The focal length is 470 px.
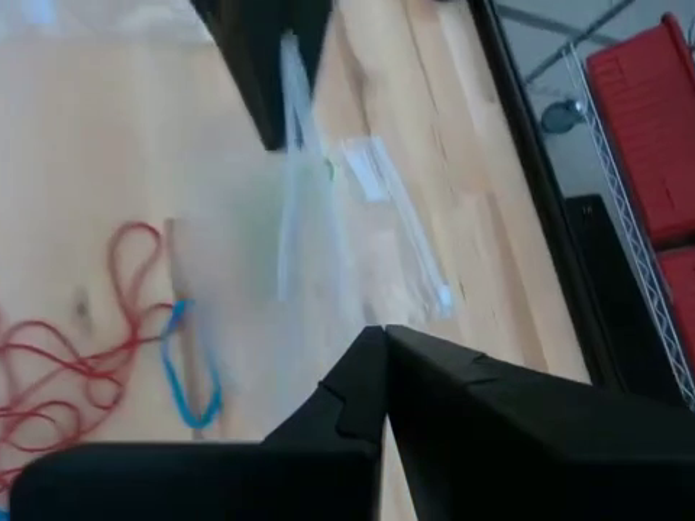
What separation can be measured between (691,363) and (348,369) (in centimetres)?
133.7

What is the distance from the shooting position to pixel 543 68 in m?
1.39

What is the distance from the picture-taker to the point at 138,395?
258 millimetres

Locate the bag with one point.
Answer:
[291,217]

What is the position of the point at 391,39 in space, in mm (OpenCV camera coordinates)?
(42, -212, 452)

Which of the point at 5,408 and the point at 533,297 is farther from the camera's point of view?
the point at 533,297

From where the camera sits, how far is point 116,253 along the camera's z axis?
275 mm

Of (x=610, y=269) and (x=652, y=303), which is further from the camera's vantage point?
(x=652, y=303)

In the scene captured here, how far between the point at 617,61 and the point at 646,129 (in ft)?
0.68

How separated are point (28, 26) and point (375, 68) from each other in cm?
26.8

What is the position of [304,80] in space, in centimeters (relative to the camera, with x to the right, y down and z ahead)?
(-1.1, -4.8, 12.5)

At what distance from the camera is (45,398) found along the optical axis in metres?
0.24

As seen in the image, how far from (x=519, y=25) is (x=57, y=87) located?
2105 mm

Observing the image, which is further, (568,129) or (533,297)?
(568,129)

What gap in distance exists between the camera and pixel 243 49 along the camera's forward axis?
0.394ft

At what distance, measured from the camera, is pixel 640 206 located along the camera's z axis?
1.20m

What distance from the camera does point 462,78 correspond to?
19.10 inches

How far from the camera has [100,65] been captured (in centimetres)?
30.5
